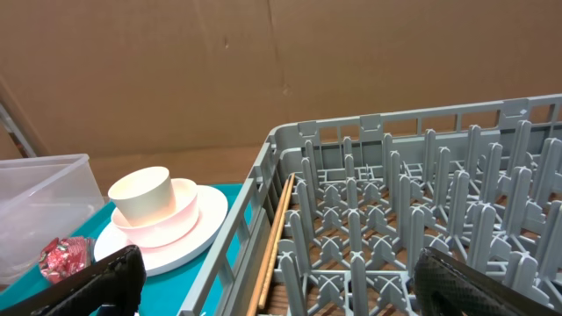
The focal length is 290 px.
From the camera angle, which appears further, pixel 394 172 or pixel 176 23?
pixel 176 23

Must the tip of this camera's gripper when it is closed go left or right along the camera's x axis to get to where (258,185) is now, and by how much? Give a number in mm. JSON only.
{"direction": "left", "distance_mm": 24}

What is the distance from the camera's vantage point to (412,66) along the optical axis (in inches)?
20.65

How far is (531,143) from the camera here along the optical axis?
0.40m

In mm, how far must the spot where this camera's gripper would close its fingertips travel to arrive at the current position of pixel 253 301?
197

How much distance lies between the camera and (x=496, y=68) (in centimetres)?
49.3

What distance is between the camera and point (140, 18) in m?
0.61

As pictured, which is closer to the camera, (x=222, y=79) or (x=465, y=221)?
(x=465, y=221)

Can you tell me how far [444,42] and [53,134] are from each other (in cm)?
105.2

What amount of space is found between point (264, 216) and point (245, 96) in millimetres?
356

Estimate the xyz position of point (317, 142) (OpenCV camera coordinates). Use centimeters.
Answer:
(6.2, -2.2, 45.5)

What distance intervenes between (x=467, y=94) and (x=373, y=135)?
0.23 meters

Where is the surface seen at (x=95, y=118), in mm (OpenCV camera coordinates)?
(-503, -106, 775)

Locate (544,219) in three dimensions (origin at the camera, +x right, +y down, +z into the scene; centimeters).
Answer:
(27.4, 6.4, 29.1)

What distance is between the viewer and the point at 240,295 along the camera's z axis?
249 mm

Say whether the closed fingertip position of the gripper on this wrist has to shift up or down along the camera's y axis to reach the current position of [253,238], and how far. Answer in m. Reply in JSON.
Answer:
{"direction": "down", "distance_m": 0.051}

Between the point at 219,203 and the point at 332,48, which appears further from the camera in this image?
the point at 332,48

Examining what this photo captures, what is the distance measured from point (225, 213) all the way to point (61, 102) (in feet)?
2.26

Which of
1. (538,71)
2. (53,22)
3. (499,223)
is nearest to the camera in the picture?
(499,223)

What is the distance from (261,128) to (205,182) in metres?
0.18

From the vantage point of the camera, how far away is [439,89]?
531 millimetres

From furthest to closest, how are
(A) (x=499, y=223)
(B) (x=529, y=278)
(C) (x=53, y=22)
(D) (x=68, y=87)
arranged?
(D) (x=68, y=87) → (C) (x=53, y=22) → (A) (x=499, y=223) → (B) (x=529, y=278)

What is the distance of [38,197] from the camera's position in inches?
15.94

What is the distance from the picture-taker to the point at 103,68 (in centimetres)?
69.3

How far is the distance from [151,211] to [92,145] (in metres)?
0.61

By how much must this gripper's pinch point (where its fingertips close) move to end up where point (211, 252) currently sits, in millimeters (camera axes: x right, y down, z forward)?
(-53, 41, 131)

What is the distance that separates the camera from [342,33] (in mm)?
528
